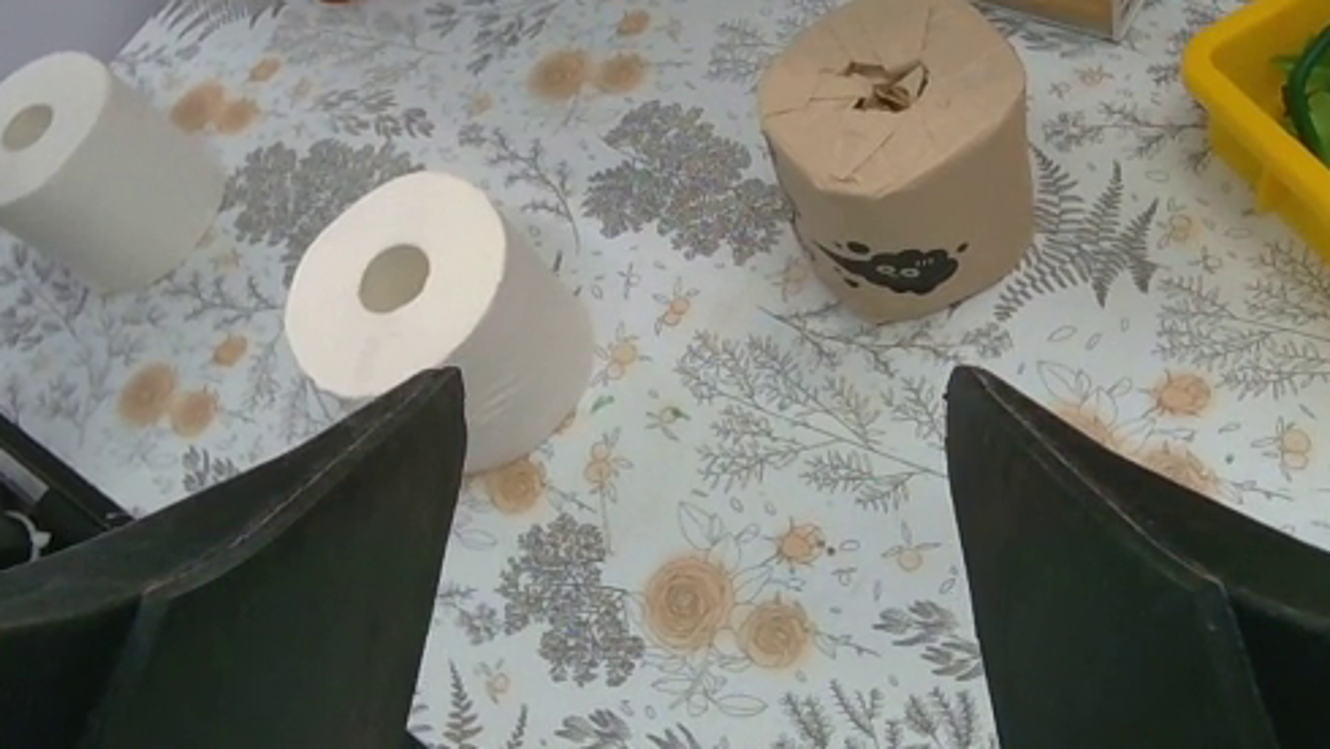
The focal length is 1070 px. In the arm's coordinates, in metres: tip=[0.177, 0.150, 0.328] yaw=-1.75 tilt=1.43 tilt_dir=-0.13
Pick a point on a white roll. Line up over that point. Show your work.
White roll: at (427, 305)
Spot straight below the gripper: (958, 723)
Error right in the image ≈ -0.194 m
Error up in the image ≈ 0.158 m
Image right, in the arm's axes = (cos(yaw), sin(yaw)) = (cos(-1.75), sin(-1.75)) = (-0.178, -0.984)
Image up, in the arm's axes = (-sin(yaw), cos(yaw)) = (0.984, -0.178)
Move = error right × image right + error up × image up = -0.194 × (-0.178, -0.984) + 0.158 × (0.984, -0.178) = (0.190, 0.163) m
New position = tip + move = (0.177, 0.150) + (0.190, 0.163) = (0.367, 0.313) m
Length of the move = √(0.190² + 0.163²) = 0.250 m
Already lined up (within 0.02 m)? 0.250 ≥ 0.02, so no
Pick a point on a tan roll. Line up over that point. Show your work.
Tan roll: at (899, 150)
Spot straight below the gripper: (958, 723)
Error right in the image ≈ 0.011 m, after correcting for the viewing angle (in raw pixels, the point is left of the landing spot)
Error up in the image ≈ 0.189 m
Image right, in the arm's axes = (cos(yaw), sin(yaw)) = (cos(-1.75), sin(-1.75)) = (-0.178, -0.984)
Image up, in the arm's axes = (-sin(yaw), cos(yaw)) = (0.984, -0.178)
Move = error right × image right + error up × image up = 0.011 × (-0.178, -0.984) + 0.189 × (0.984, -0.178) = (0.184, -0.044) m
New position = tip + move = (0.177, 0.150) + (0.184, -0.044) = (0.361, 0.106) m
Length of the move = √(0.184² + (-0.044)²) = 0.189 m
Already lined up (within 0.02 m)? 0.189 ≥ 0.02, so no
